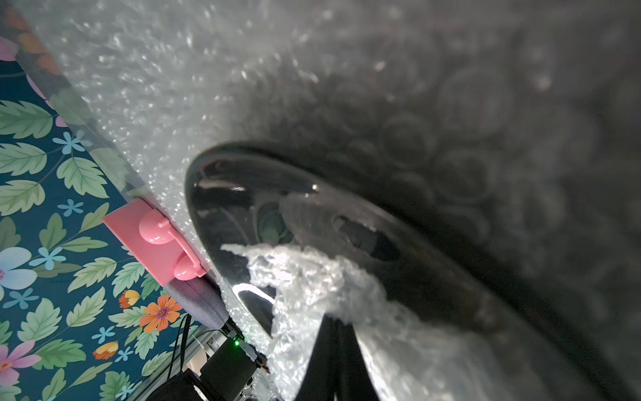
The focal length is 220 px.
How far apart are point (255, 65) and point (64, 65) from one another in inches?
5.77

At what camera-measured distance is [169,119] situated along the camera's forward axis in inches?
3.70

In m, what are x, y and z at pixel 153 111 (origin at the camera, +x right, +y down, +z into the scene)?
(-0.074, -0.035, 0.097)

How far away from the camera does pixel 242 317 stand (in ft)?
0.727

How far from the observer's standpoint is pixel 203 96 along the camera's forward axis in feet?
0.246

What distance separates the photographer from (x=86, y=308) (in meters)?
0.444

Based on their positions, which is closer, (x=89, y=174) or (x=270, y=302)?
(x=270, y=302)

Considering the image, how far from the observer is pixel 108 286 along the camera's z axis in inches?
18.16

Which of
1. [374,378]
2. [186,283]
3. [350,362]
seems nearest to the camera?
[350,362]

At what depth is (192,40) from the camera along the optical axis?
0.062 metres

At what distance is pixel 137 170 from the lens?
15.6 centimetres

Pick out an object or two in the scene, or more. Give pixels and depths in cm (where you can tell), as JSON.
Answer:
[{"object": "pink alarm clock", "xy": [156, 239], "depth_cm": 24.7}, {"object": "black dinner plate", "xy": [235, 208]}]

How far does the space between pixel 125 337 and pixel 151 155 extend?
626 mm

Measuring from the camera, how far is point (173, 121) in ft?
0.306

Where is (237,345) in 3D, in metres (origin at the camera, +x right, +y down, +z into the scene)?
(-0.138, 0.219, 0.356)

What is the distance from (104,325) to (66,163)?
12.93 inches

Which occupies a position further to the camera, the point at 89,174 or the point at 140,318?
the point at 140,318

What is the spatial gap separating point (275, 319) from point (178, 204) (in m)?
0.095
